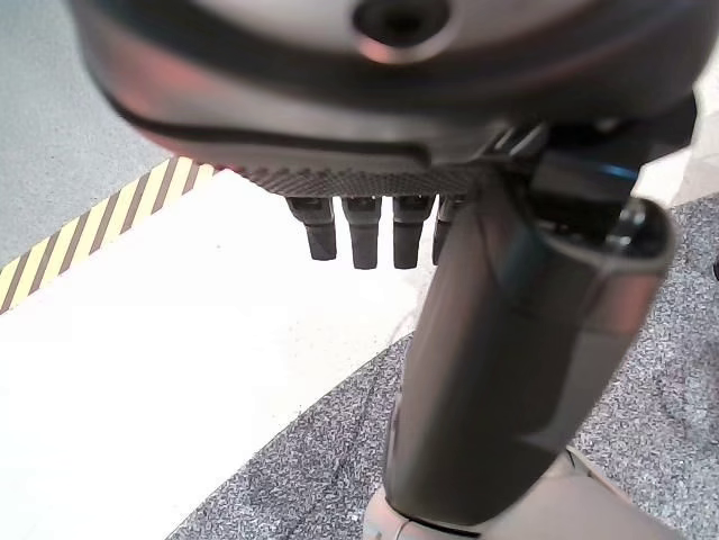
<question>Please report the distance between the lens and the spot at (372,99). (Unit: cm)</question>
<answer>I'd say 5.1 centimeters.</answer>
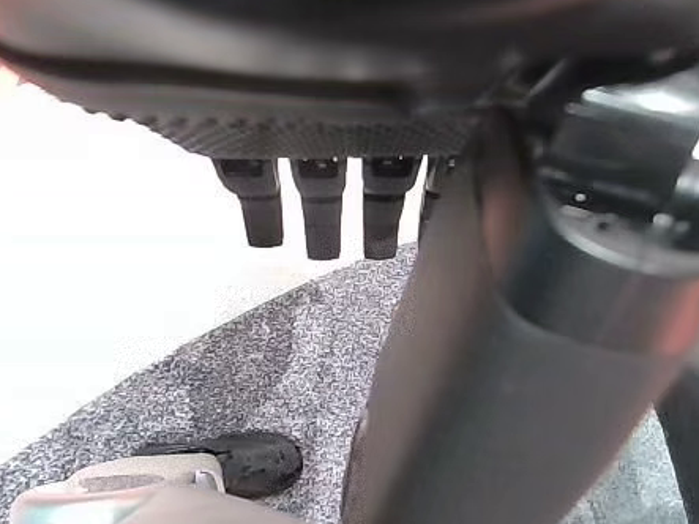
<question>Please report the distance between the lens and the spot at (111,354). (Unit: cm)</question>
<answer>I'd say 57.2 centimeters.</answer>
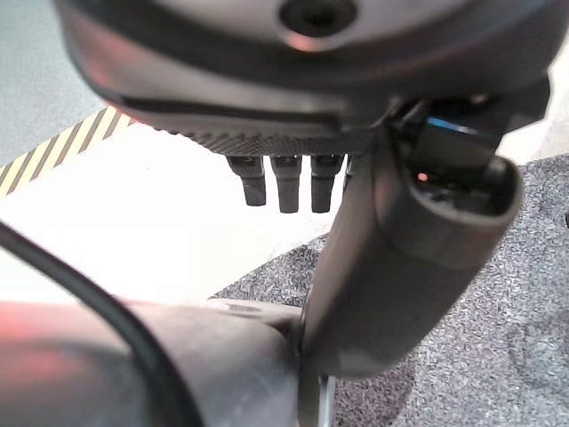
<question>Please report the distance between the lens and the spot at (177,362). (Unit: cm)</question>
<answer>I'd say 6.5 centimeters.</answer>
